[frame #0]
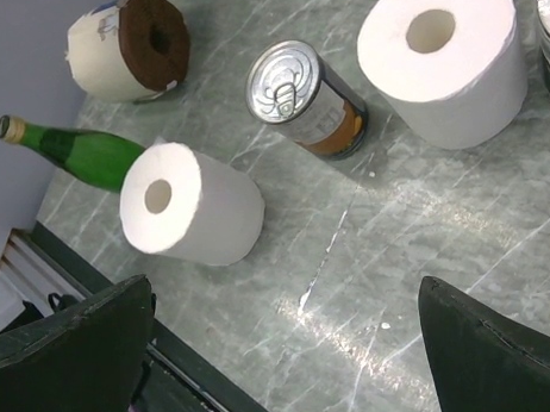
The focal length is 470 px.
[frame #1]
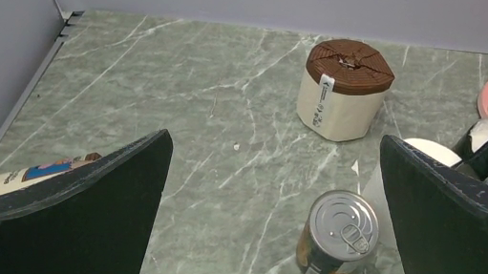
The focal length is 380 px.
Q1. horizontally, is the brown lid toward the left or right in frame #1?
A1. Right

